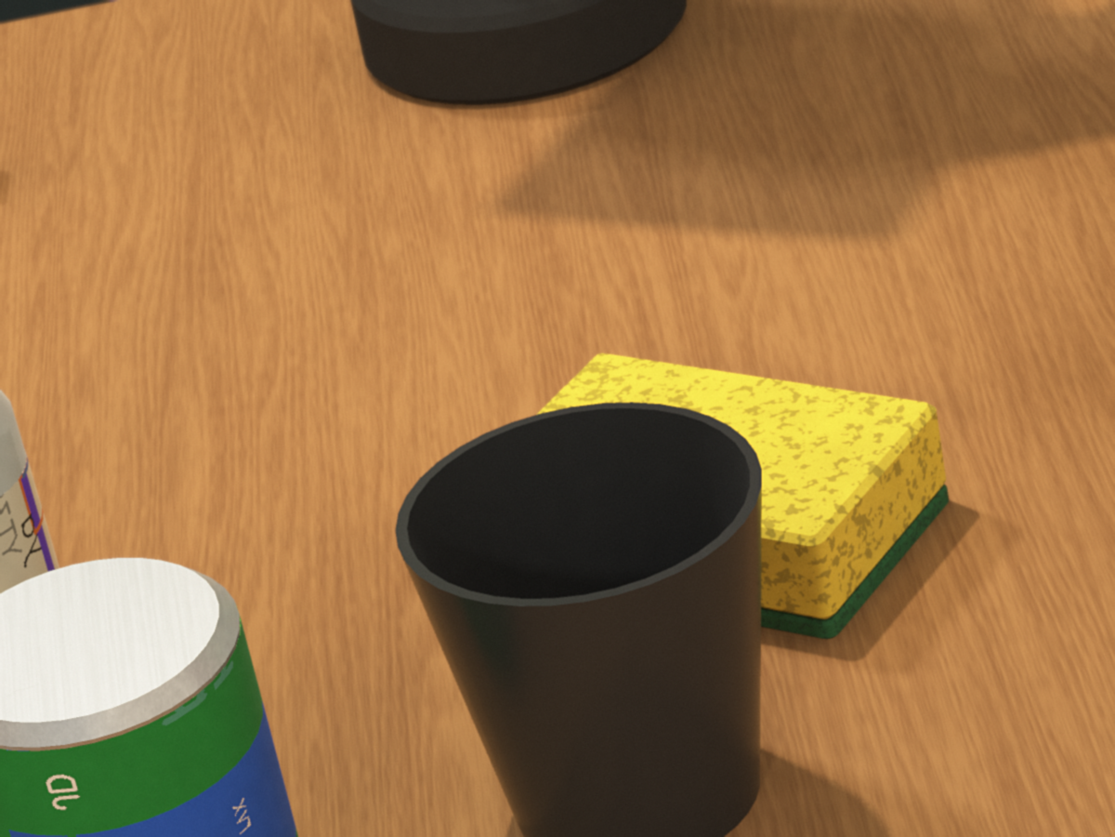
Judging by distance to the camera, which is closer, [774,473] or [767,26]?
[774,473]

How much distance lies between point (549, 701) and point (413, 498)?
0.067 metres

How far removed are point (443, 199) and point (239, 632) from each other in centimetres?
43.1

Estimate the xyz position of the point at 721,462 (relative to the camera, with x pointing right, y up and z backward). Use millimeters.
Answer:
(41, -11, -910)

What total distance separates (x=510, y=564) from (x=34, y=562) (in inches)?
5.10

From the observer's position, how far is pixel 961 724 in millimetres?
936

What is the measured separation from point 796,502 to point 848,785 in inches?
3.60

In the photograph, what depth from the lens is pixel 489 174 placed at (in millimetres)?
1259

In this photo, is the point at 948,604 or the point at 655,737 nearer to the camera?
the point at 655,737

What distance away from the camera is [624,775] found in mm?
887

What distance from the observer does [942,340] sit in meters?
1.106

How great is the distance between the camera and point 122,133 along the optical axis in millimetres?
1342

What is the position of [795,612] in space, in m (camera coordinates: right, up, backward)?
(0.065, -0.052, -0.979)

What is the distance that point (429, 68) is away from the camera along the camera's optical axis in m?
1.304

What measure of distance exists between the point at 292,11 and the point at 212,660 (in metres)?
0.625

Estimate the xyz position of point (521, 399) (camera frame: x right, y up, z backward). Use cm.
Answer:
(-1.1, 0.6, -112.1)

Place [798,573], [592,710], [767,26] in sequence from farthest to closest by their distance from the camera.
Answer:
[767,26]
[798,573]
[592,710]

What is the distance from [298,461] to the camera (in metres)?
1.112

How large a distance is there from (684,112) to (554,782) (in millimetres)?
431

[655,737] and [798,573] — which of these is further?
[798,573]

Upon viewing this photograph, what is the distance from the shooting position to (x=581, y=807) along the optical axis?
896 mm

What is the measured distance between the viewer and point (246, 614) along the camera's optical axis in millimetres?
1042

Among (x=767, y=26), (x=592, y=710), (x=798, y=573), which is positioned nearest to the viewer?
(x=592, y=710)
